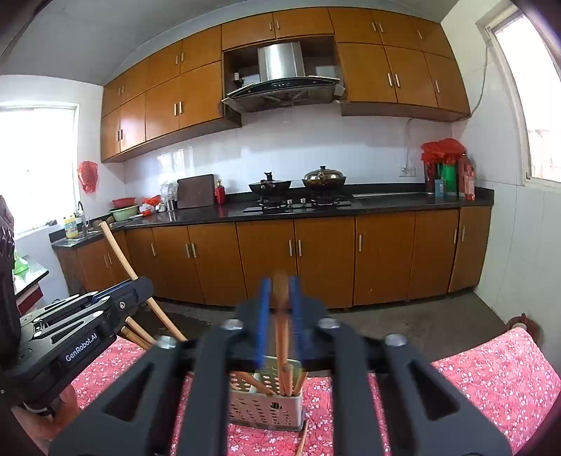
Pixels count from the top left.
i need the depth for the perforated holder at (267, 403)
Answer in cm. about 20.4 cm
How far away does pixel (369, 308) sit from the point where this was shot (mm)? about 1441 mm
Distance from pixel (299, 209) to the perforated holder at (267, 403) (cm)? about 122.7 cm
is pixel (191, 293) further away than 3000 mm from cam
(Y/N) N
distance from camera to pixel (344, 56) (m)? about 1.165 m
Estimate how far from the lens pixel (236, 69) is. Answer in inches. about 62.6 in
